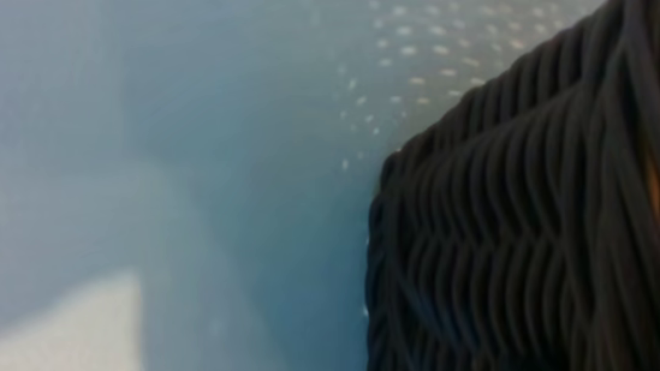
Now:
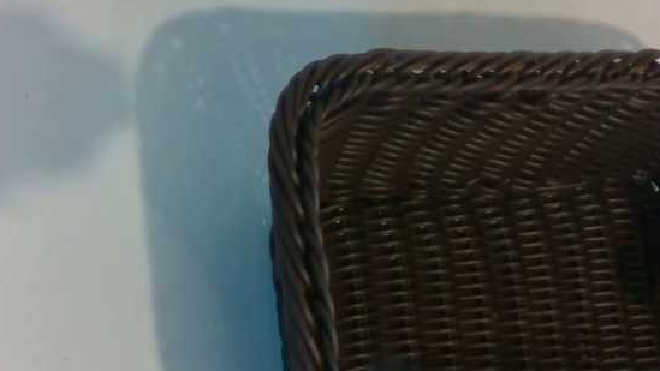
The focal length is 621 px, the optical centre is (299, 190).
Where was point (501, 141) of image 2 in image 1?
out of view
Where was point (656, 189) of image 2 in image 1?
out of view
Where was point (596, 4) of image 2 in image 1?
out of view
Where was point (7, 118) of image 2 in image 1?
out of view
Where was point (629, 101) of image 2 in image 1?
out of view
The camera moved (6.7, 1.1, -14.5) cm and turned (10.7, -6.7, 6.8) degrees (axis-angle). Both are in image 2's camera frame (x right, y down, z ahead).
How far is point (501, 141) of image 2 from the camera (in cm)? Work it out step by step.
In image 1: out of view, so can't triangulate
Estimated depth ≈ 28.4 cm
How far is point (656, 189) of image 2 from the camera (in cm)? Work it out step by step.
In image 1: out of view, so can't triangulate
Estimated depth ≈ 33.3 cm
